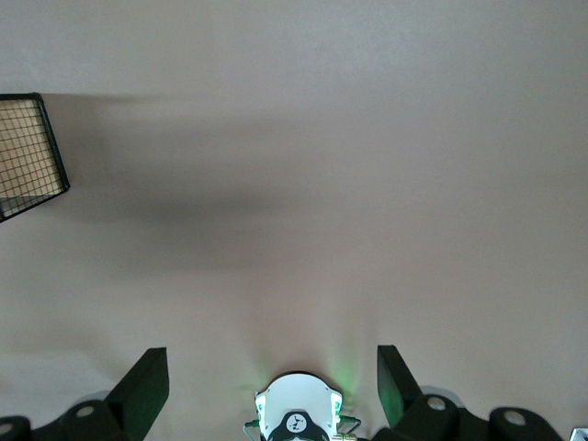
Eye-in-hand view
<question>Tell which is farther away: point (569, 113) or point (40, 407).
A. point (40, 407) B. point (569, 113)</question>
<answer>A.</answer>
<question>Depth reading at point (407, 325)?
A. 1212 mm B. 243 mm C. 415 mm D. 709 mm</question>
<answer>D.</answer>
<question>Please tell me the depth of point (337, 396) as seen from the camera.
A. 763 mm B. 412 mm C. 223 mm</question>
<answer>A.</answer>
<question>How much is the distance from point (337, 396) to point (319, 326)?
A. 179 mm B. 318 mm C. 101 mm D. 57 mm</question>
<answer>A.</answer>
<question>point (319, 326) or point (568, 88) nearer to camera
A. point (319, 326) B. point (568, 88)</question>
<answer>B.</answer>
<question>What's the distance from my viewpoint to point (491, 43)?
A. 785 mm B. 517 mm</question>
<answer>B.</answer>
